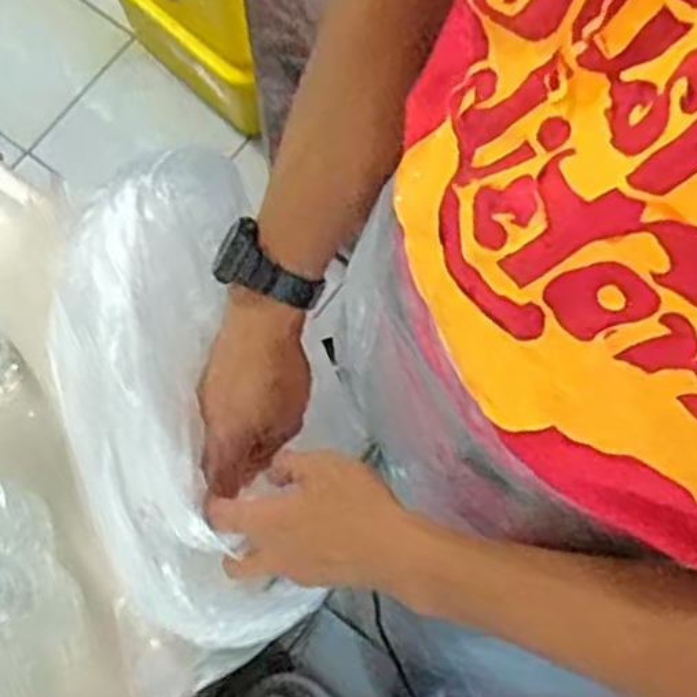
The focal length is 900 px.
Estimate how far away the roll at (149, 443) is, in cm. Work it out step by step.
Endpoints: (129, 166), (221, 655)
Real size: about 33.5 cm
Size in pixels = sqrt((221 - 129)^2 + (655 - 166)^2) = 498 px
Depth = focal length * real size / size in pixels = 900 * 33.5 / 498 = 60.5 cm
